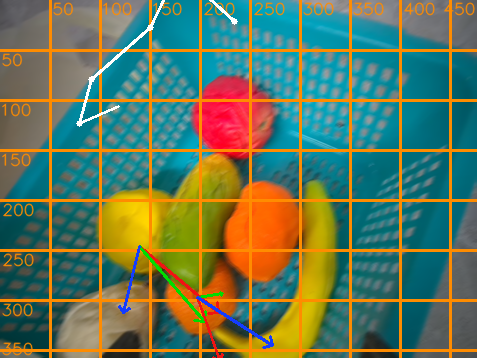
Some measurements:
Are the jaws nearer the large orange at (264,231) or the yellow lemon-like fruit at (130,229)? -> the large orange
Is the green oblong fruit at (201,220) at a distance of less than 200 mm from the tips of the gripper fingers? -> yes
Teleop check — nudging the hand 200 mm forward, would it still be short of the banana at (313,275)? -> no
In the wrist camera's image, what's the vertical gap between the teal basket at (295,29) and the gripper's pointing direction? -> up: 94 mm
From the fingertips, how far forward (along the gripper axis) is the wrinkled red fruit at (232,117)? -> 161 mm
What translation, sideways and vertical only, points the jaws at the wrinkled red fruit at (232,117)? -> left: 13 mm, up: 35 mm
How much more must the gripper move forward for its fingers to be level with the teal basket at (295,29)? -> 161 mm
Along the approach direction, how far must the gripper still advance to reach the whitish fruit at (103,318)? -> 78 mm
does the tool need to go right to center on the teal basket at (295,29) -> yes
